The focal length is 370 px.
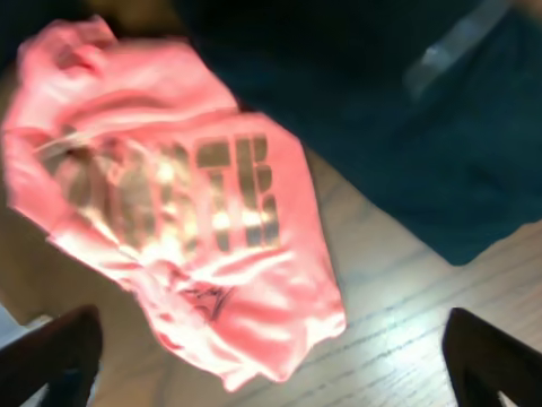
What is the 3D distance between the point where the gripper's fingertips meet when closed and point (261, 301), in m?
0.109

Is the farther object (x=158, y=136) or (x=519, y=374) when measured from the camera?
(x=158, y=136)

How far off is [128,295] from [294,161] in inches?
6.06

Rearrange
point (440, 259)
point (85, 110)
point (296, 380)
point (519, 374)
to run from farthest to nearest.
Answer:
point (296, 380)
point (440, 259)
point (85, 110)
point (519, 374)

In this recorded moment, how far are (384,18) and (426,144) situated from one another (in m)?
0.064

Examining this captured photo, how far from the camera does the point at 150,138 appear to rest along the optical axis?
0.192 metres

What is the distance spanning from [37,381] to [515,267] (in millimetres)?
241

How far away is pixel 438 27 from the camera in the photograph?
0.548 feet

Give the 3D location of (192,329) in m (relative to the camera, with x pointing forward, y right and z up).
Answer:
(0.210, -0.045, -0.072)

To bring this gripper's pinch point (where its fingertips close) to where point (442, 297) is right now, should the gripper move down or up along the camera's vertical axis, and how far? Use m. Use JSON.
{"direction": "down", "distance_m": 0.024}

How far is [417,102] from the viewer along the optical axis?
17.5 centimetres

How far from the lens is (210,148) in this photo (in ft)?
0.647

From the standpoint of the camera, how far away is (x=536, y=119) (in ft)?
0.549

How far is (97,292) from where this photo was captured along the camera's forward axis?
10.32 inches

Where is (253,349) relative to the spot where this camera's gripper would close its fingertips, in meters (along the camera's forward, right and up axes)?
(0.107, -0.010, -0.046)

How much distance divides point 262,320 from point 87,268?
0.138 m

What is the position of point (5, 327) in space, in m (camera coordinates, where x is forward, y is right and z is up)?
(0.281, -0.205, -0.095)

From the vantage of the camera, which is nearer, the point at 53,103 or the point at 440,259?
the point at 53,103

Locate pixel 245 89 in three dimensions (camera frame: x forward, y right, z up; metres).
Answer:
(0.193, -0.013, 0.060)

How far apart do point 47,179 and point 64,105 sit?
4.1 cm

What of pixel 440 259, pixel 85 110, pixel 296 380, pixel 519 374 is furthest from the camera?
pixel 296 380

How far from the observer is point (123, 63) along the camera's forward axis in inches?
7.60

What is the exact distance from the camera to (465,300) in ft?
0.740

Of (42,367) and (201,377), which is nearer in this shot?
(42,367)

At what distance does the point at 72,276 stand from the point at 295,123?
0.637 feet

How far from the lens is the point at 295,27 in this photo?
0.604 feet

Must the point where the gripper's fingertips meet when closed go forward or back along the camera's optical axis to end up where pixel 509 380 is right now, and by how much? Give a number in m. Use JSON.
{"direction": "back", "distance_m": 0.025}
